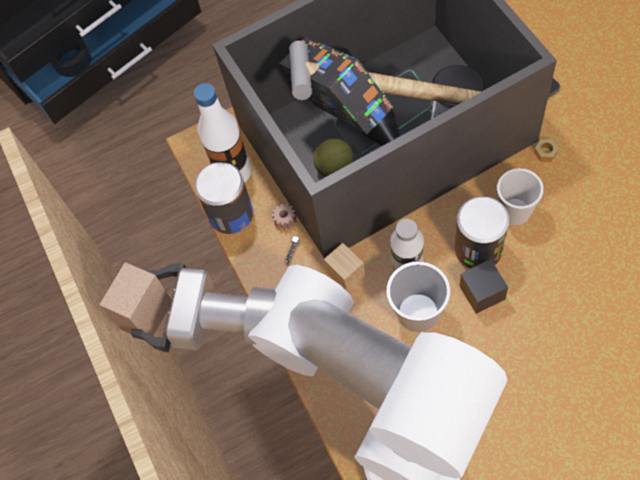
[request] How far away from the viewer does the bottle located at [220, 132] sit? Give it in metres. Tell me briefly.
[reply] 1.38 meters or so.
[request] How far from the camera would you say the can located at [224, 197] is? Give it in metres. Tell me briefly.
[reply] 1.38 meters.
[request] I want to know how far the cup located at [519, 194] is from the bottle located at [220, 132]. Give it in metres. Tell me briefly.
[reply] About 0.47 meters.
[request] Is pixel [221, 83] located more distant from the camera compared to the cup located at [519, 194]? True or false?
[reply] True
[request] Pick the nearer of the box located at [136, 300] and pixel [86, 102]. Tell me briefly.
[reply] The box located at [136, 300] is closer.
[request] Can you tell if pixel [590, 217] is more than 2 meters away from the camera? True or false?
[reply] False
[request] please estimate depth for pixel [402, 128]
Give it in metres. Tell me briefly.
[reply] It's 1.53 meters away.
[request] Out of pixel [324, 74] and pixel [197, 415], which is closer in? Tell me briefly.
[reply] Pixel [324, 74], by the look of it.
